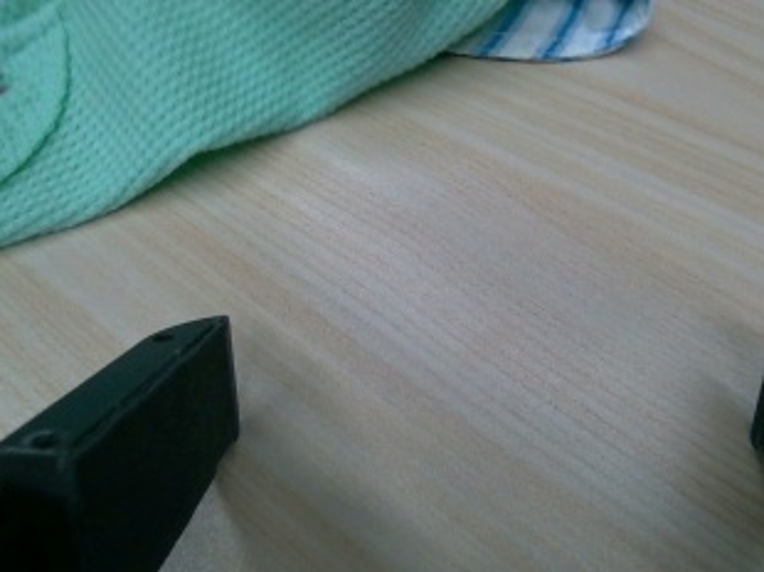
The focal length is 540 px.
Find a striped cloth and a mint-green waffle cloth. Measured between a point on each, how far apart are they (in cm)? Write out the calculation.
Striped cloth: at (540, 30), depth ≈ 14.3 cm
Mint-green waffle cloth: at (80, 92), depth ≈ 12.5 cm
Gap in the image plane ≈ 11.4 cm
Depth gap = 14.3 − 12.5 = 1.8 cm
Straight-line distance = √(gap in the image plane² + depth gap²) = √(11.4² + 1.8²) = 11.5 cm
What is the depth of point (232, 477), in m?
0.094
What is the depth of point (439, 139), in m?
0.129
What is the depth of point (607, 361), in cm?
10.3
